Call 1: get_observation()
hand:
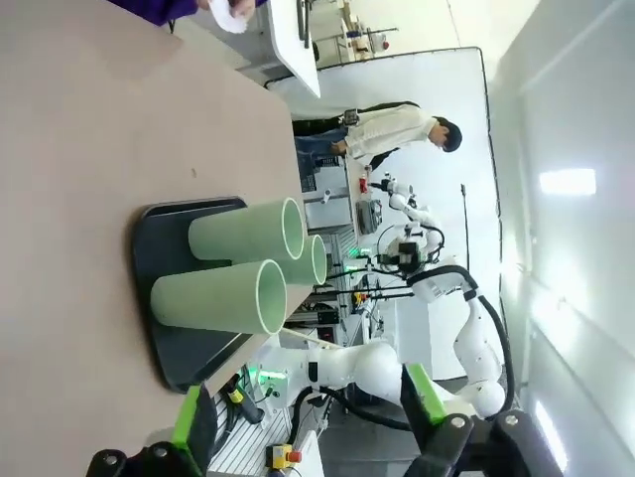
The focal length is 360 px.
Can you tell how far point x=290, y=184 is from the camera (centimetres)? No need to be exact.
110

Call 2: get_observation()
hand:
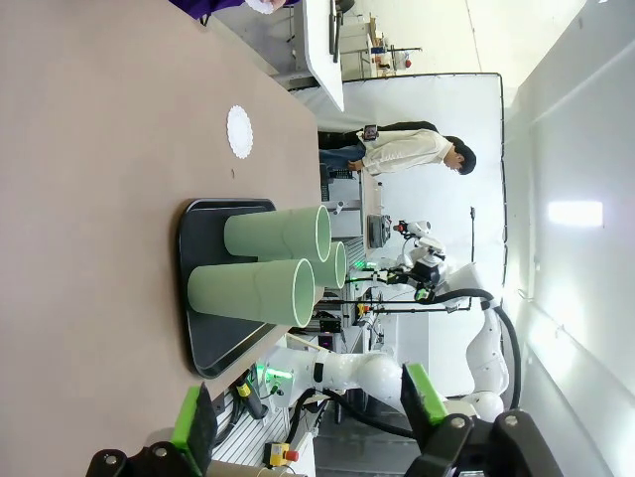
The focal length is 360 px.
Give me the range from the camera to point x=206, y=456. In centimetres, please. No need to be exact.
10

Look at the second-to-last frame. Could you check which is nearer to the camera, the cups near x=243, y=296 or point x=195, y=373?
cups near x=243, y=296

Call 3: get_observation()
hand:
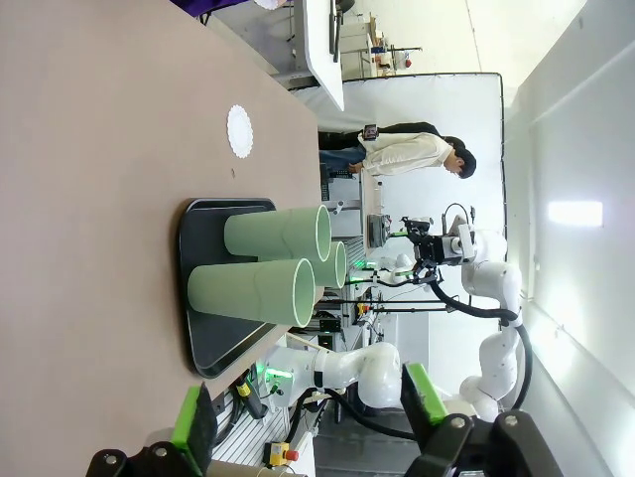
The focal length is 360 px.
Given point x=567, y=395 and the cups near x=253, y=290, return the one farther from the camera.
point x=567, y=395

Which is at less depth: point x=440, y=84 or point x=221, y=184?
point x=221, y=184

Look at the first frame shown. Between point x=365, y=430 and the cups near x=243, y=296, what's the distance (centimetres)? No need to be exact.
385

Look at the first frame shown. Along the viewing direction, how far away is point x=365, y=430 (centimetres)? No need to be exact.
360

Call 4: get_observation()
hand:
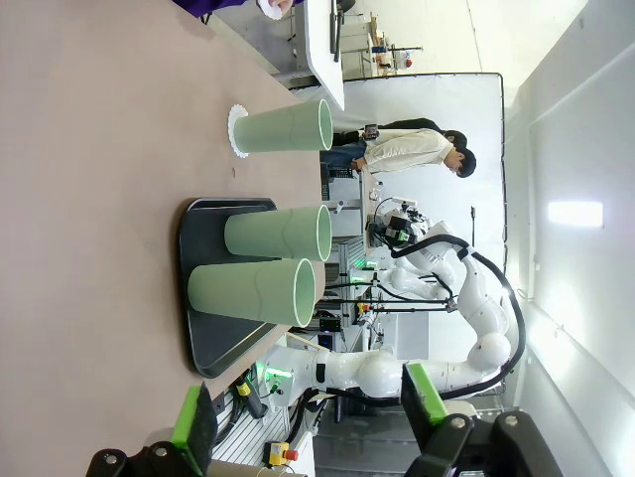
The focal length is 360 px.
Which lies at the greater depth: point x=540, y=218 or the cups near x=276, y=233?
point x=540, y=218

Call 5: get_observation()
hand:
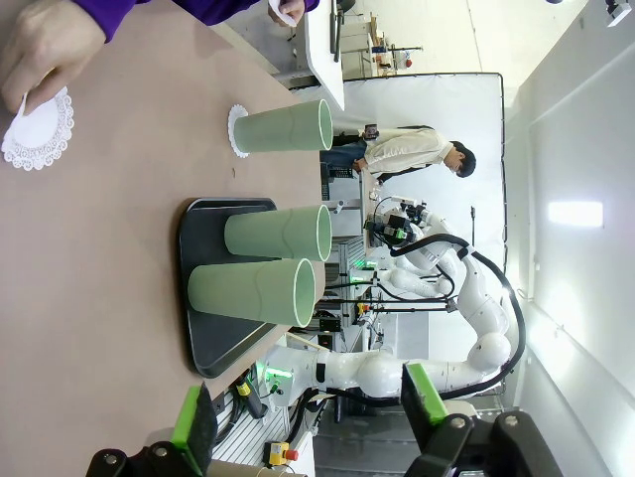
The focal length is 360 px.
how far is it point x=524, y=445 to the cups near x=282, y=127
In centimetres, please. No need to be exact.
57

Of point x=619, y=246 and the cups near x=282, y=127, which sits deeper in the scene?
point x=619, y=246

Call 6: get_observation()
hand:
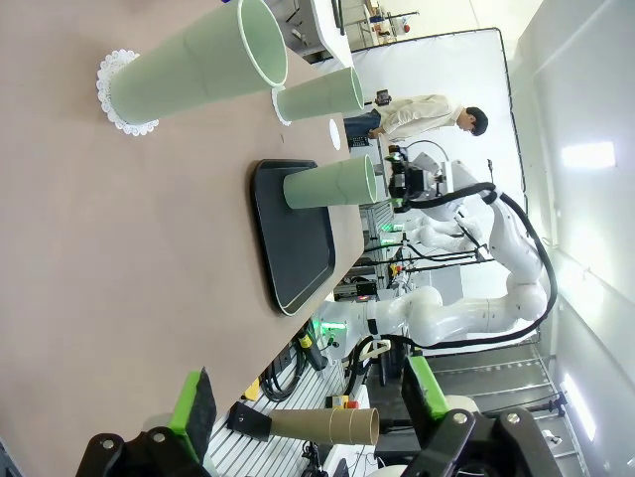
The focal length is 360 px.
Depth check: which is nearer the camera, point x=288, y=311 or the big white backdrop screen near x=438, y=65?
point x=288, y=311

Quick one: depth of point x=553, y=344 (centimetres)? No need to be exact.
416

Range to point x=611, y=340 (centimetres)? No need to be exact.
272

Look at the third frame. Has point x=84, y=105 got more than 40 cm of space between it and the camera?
No

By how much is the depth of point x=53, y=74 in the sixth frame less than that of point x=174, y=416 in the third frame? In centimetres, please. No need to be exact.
20

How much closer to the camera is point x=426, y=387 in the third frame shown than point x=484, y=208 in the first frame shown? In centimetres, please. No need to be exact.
317

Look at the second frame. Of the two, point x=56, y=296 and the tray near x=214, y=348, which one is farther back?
tray near x=214, y=348

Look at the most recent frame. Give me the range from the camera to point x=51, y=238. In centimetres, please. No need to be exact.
22

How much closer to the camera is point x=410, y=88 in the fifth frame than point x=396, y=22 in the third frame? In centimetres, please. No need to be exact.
51

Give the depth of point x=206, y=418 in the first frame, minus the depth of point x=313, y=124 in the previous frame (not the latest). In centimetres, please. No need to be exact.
-44

